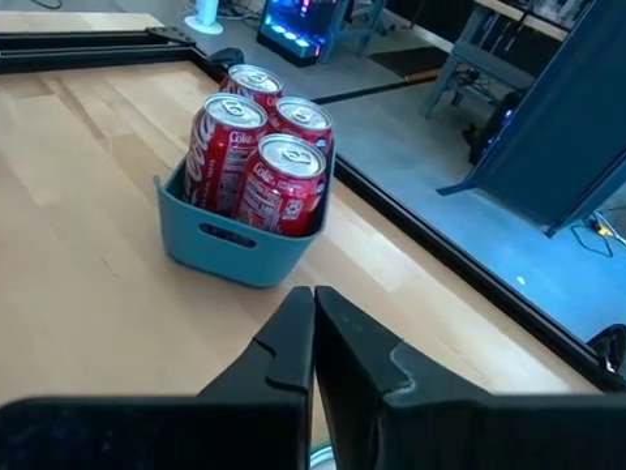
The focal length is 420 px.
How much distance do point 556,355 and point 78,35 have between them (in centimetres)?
73.9

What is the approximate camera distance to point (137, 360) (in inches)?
11.75

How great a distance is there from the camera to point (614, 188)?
2.322 meters

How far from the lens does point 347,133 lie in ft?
8.541

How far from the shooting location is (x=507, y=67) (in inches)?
105.32

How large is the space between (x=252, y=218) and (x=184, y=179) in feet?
0.305

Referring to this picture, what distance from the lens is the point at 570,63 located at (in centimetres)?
202.9

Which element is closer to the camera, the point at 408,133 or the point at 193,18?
the point at 408,133

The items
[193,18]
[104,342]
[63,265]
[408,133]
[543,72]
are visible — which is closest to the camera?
[104,342]

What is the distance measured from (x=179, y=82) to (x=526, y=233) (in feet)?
7.281

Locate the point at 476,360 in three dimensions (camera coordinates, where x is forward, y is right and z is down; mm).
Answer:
(411, 151, 117)

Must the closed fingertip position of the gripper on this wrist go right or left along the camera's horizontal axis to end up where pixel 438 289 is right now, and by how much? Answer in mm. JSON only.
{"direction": "right", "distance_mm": 132}

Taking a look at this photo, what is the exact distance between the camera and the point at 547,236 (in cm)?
241.6

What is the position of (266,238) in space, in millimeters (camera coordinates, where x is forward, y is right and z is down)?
(328, -37, 2)

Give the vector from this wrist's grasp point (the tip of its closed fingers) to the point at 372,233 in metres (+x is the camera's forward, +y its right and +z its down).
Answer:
(0.397, 0.067, -0.021)

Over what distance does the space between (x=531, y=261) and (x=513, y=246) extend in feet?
0.374

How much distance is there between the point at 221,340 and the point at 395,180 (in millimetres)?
2126

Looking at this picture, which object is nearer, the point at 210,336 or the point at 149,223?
the point at 210,336

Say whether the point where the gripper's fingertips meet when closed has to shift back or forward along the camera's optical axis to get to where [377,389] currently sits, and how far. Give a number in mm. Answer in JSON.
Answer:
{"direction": "back", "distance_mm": 42}

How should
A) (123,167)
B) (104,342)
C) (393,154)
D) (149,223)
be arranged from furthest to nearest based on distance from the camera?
(393,154) > (123,167) > (149,223) > (104,342)

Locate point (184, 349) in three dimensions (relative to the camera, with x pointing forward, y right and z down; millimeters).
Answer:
(318, -99, 87)

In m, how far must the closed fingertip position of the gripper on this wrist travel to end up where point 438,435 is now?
0.061

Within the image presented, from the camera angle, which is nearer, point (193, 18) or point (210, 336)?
point (210, 336)

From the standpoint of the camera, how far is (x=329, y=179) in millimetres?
397

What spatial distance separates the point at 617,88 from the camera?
6.488ft

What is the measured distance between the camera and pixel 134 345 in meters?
0.306

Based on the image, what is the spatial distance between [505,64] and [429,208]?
1147 millimetres
